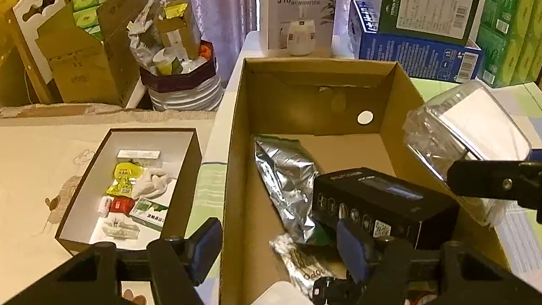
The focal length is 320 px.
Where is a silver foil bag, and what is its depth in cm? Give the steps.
Position in the image: (288, 171)
Endpoints: (269, 195), (318, 173)
Size in the image = sqrt((318 - 269)^2 + (195 - 173)^2) = 54 px
Actual size ≈ 6.5 cm
Distance from the camera = focal length * actual size / size in the image = 320 * 6.5 / 54 = 38.5 cm
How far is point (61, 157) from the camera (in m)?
0.820
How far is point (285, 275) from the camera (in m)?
0.309
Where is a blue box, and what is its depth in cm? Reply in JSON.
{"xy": [423, 59], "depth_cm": 58.6}
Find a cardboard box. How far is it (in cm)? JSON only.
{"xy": [414, 0], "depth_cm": 50.6}
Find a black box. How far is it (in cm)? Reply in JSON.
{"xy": [386, 205], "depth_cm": 24.9}
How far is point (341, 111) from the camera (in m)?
0.449
